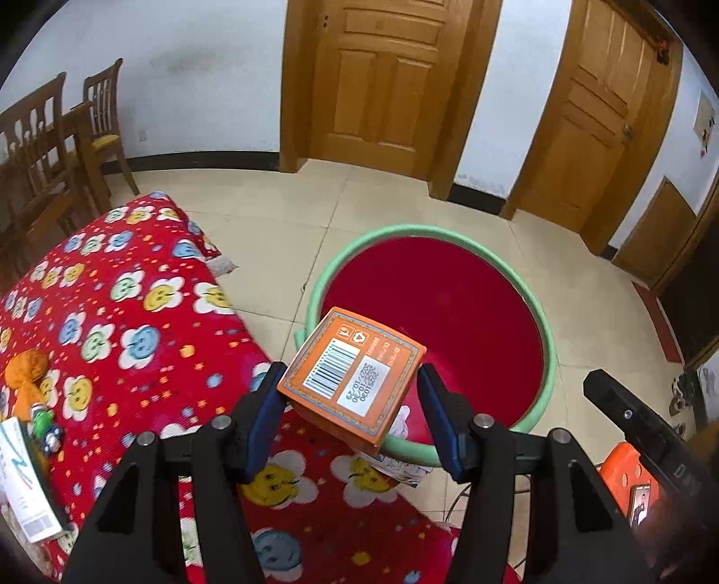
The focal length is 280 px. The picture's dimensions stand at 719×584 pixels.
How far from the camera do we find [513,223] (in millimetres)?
1459

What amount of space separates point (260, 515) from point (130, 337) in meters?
0.153

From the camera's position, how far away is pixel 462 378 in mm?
392

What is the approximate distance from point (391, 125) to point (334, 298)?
4.970ft

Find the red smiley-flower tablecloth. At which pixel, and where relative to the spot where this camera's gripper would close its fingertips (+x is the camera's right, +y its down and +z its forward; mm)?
(135, 324), offset (-168, -14, 30)

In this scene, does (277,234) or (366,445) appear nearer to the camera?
(366,445)

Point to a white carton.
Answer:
(27,485)

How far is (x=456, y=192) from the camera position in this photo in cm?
141.5

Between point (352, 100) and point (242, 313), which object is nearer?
point (242, 313)

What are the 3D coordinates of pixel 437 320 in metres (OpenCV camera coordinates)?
(0.120, 0.035, 0.399)

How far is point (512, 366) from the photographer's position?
274 millimetres

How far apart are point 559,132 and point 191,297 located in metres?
1.926

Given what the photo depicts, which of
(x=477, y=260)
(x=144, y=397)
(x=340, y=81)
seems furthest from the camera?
(x=340, y=81)

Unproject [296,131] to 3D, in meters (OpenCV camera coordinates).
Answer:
(-0.332, -0.923, 1.319)

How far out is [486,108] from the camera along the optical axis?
1017 mm

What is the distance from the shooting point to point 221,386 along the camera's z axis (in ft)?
0.479

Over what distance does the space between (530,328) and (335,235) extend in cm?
98.2

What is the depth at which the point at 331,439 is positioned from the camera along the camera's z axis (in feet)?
0.455

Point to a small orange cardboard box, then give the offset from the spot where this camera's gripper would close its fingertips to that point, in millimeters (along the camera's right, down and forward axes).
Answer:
[353,380], offset (-1, -5, -34)

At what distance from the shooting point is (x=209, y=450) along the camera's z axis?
5.9cm
